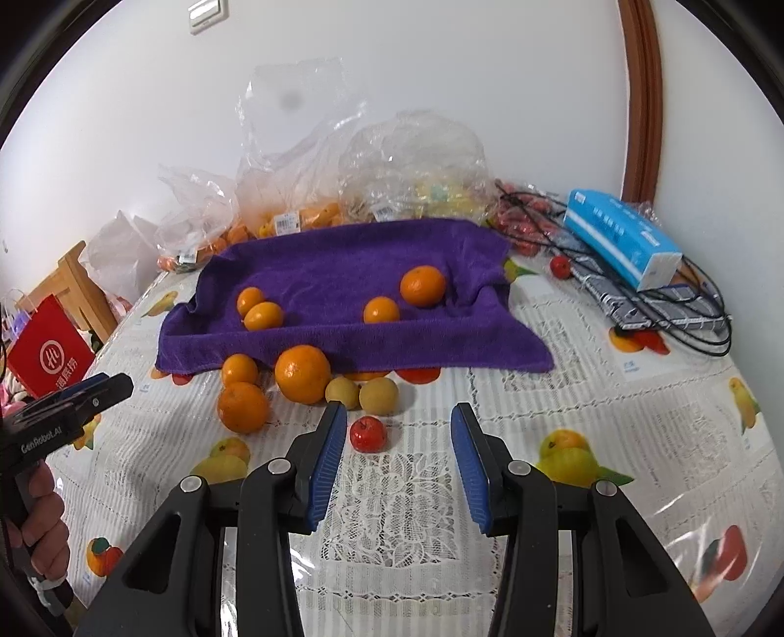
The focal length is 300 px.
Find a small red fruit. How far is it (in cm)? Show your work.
Pixel: (367, 433)
Edges: (368, 415), (368, 453)
Size in the image = 453 - 415 = 38 px
Actual size ≈ 2.4 cm
Depth = focal length * actual size / size in the image = 300 * 2.4 / 38 = 18.9 cm
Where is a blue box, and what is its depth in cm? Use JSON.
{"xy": [623, 239], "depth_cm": 26.1}
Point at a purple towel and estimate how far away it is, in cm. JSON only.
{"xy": [352, 275], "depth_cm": 34.6}
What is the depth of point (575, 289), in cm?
29.8
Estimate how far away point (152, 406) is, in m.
0.227
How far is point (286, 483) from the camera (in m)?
0.072
